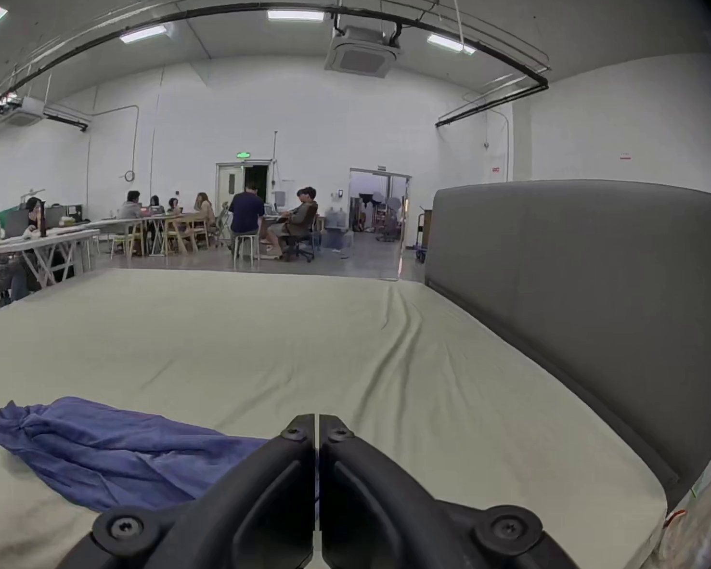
1. Measure the straight-line distance from the point at (452, 476) to the point at (449, 94). (in meters) Just the number.
9.2
2. How far from the camera would you say the point at (452, 476) is? (in meters) Just the number.
0.3
3. Find the depth of the point at (488, 136). (in meters) Just the number.
7.1
